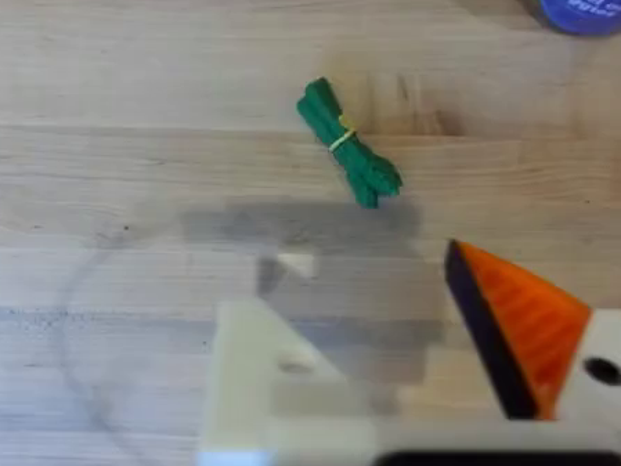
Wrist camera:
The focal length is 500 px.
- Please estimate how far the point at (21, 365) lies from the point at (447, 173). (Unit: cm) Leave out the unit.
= 35.1
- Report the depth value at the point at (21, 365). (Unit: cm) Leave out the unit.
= 36.4
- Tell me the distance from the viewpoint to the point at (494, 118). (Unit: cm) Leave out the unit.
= 38.6
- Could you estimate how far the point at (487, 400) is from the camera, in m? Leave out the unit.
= 0.380
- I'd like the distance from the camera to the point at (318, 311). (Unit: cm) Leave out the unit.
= 37.6
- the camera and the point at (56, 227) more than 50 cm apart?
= no
